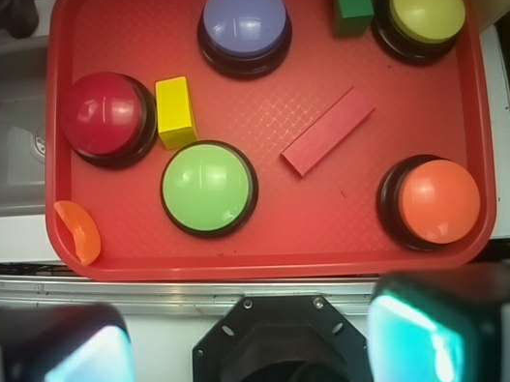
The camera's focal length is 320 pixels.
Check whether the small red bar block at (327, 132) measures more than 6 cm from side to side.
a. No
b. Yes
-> a
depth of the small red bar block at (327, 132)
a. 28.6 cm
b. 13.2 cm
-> a
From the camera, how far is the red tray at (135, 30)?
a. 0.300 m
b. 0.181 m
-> a
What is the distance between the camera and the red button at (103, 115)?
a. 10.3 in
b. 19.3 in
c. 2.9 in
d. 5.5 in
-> a
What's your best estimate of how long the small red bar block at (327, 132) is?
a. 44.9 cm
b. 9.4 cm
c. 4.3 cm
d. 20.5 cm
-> b
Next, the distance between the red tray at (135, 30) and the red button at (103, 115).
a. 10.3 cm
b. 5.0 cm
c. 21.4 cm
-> a
